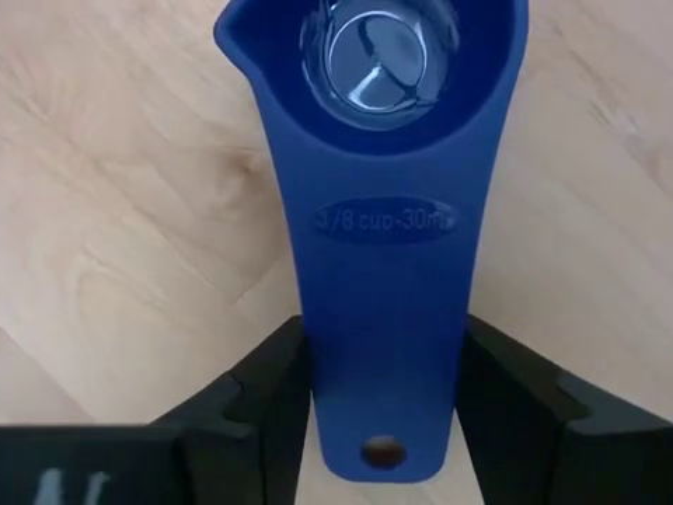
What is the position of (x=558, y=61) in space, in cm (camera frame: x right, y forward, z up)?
(5.2, 10.7, 4.5)

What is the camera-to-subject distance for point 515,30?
69 millimetres

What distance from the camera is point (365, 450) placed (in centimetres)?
10.5

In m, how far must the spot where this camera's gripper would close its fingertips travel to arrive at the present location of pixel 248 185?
0.047

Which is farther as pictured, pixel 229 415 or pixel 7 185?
pixel 7 185

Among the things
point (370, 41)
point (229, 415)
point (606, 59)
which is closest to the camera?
point (229, 415)

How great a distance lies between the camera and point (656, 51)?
0.107 metres

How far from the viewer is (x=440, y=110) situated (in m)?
0.081

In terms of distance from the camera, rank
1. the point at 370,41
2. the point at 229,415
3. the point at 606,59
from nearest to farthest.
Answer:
the point at 229,415
the point at 370,41
the point at 606,59

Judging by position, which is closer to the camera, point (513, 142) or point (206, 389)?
point (206, 389)

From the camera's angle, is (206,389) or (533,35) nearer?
(206,389)

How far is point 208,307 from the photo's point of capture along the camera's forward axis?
0.111 m

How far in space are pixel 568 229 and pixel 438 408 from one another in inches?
2.07

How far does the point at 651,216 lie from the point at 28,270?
153 mm

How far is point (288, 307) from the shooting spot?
111 millimetres

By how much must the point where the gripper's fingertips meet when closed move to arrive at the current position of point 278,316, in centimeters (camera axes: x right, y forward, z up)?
(-2.3, 0.2, 0.4)

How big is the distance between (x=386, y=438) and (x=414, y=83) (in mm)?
76

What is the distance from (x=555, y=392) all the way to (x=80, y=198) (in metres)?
0.111

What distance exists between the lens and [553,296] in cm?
10.9

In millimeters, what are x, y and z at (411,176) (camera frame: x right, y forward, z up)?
(13, 77, 13)

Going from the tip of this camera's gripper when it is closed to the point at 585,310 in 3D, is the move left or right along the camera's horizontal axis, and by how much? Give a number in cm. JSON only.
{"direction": "right", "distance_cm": 5.1}

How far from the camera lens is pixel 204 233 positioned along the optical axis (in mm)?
111

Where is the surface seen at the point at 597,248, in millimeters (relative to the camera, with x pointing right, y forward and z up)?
(62, 109, 1)

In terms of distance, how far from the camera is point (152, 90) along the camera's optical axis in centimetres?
11.0

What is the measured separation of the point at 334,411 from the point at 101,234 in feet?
0.234

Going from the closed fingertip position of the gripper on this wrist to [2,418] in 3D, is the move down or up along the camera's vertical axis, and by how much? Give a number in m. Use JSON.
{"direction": "down", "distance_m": 0.023}

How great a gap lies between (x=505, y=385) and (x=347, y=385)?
0.035 metres
